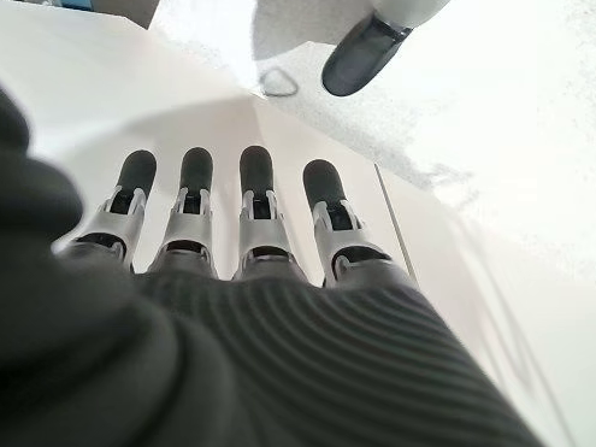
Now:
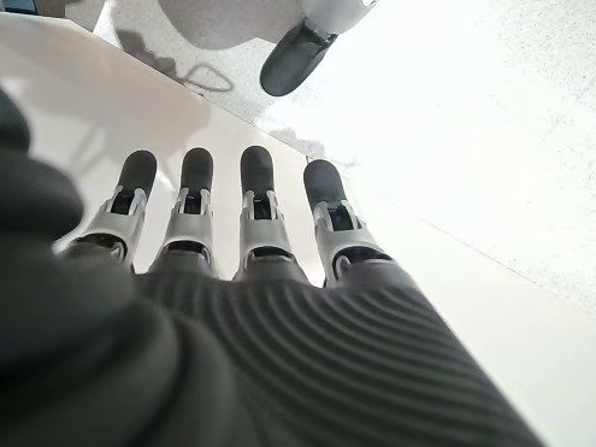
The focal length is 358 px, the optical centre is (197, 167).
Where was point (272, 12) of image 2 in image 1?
[339, 3]
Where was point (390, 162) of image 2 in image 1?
[475, 172]
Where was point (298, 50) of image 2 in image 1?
[367, 44]
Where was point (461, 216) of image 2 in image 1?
[562, 239]
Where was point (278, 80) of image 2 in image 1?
[343, 78]
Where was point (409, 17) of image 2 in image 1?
[504, 5]
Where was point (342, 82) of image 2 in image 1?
[419, 80]
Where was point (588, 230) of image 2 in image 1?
out of view
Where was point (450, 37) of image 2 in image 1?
[555, 29]
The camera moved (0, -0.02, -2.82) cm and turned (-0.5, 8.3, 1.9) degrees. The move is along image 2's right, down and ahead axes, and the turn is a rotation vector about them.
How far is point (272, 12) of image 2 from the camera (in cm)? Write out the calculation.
Match in image 1: (339, 3)
Lens distortion: small
Without the rotation = (339, 3) rotated by (0.5, -8.3, -1.9) degrees = (277, 3)
Parallax in y = 3 - 12 = -9 px, too small to triangulate
Depth ≈ 52.5 cm
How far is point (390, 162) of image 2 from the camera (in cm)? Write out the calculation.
Match in image 1: (475, 172)
Lens distortion: small
Without the rotation = (475, 172) rotated by (0.5, -8.3, -1.9) degrees = (400, 161)
Parallax in x = 400 - 390 = 10 px
Pixels from centre = 400 - 197 = 203 px
Depth = (focal length * move right - pixels from centre * move ahead) / parallax = (358 * 0 - 203 * (-2.82)) / 10 = (0 - (-572.46)) / 10 = 572.46 / 10 = 57.2 cm
